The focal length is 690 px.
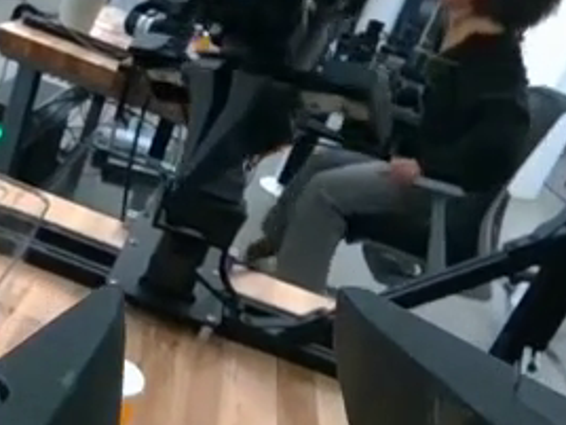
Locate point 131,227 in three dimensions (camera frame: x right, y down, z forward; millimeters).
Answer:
(-187, 18, 827)

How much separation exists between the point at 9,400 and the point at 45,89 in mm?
2096

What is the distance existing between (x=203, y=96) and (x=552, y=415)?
0.503 m

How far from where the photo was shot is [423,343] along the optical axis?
0.088m

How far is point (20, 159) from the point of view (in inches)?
80.18

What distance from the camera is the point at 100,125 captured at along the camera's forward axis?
2.778 m

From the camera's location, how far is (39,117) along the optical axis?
81.27 inches

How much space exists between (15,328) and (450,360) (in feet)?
1.939

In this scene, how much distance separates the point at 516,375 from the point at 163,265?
2.145ft

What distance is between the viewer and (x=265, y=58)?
503 mm

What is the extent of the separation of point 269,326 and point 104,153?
7.212ft

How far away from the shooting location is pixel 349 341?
102 millimetres

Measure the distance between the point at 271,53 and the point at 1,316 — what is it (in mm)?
349

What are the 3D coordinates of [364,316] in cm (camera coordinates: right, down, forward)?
(1.1, 1.4, 9.7)

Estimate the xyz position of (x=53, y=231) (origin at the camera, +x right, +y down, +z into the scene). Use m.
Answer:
(-0.262, 0.022, 0.755)

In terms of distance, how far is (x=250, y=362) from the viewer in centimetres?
71.5

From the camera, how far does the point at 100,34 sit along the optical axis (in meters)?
1.875

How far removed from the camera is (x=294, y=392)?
701mm
